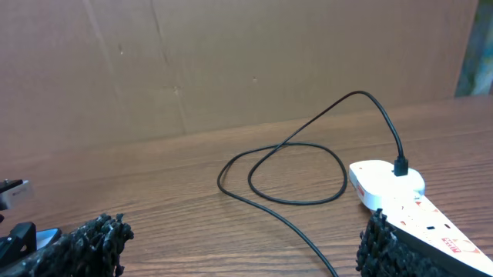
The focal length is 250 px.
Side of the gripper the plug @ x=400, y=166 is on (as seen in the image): right
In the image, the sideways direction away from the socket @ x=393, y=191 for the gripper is left.
